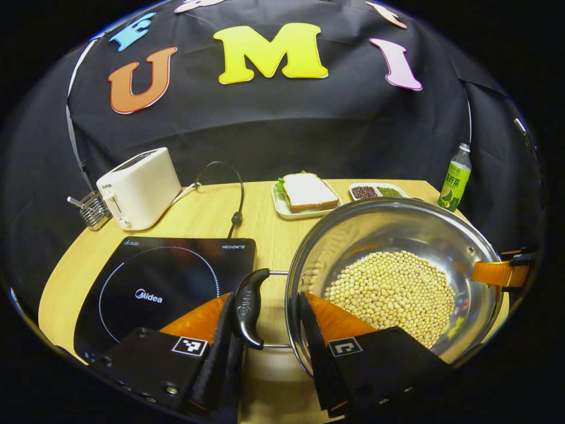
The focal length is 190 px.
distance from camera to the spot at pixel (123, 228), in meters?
0.331
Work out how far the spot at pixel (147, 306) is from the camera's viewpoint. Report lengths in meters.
0.154
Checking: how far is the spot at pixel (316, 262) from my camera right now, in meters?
0.180
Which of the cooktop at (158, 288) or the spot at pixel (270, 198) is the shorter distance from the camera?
cooktop at (158, 288)
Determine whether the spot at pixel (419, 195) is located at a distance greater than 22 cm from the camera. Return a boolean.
True
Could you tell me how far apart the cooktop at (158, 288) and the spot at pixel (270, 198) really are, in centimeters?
33.1
